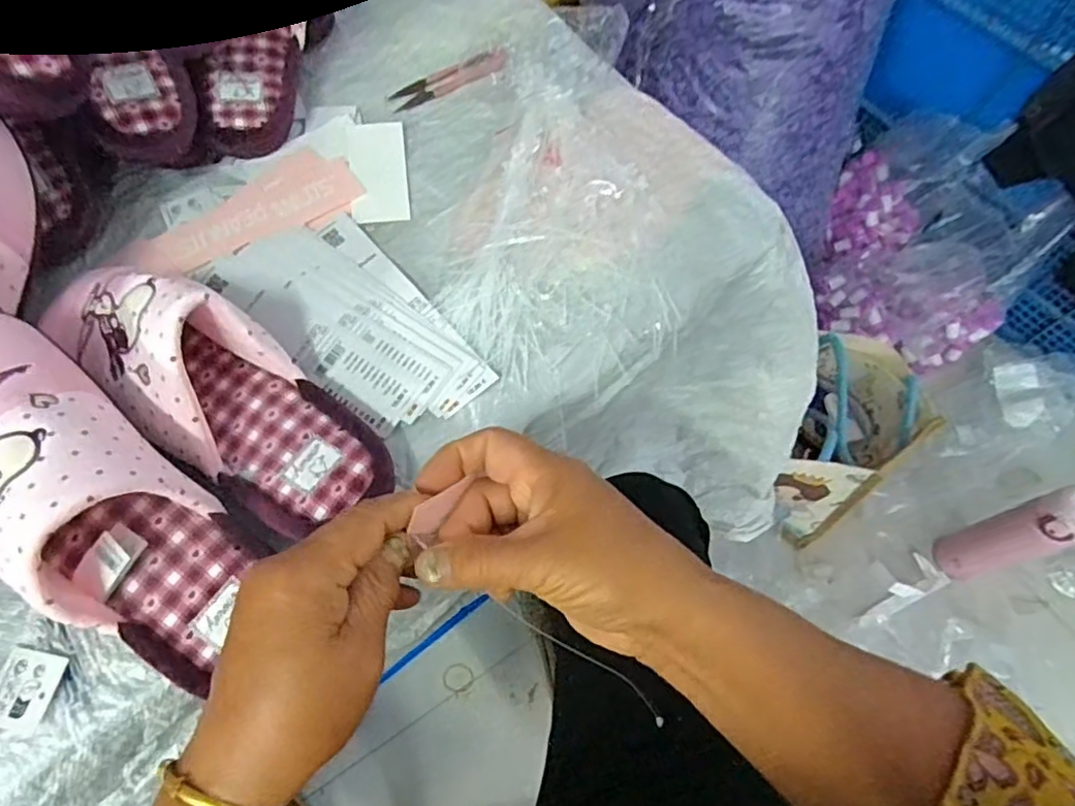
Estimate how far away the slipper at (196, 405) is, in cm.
38.0
